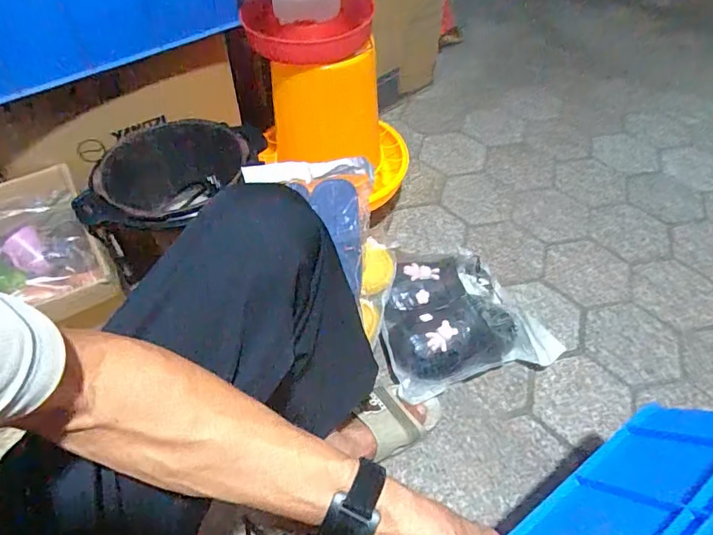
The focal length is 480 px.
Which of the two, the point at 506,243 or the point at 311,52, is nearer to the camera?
the point at 311,52

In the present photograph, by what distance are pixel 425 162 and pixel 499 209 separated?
0.232 meters

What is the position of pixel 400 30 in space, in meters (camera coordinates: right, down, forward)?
(0.105, -0.570, 1.162)

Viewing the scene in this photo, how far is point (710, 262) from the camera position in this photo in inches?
41.00

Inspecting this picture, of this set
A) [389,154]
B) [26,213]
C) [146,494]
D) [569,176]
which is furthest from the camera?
[569,176]

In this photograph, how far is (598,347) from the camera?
0.913m

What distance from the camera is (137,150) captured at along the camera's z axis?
881 millimetres

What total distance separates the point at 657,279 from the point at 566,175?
35.1 centimetres

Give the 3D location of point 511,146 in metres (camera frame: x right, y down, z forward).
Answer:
(0.413, -0.322, 1.287)

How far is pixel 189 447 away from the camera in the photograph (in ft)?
1.033

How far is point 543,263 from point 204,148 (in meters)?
0.727

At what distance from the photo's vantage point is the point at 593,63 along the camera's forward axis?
148.6 cm

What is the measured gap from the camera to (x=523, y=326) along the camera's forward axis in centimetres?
86.6

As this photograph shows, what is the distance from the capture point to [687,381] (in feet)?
2.793

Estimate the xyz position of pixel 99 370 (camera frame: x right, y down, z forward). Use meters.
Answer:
(-0.158, 0.064, 0.298)

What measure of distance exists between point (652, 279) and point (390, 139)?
0.634 meters

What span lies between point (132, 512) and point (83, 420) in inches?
4.70

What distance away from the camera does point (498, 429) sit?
2.535 feet

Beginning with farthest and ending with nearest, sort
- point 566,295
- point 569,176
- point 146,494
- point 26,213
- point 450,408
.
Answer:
point 569,176, point 566,295, point 26,213, point 450,408, point 146,494

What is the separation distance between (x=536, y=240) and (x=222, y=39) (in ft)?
2.480

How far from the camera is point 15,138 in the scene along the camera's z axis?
2.721ft

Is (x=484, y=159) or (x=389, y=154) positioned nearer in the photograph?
(x=389, y=154)

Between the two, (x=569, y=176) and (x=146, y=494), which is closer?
(x=146, y=494)
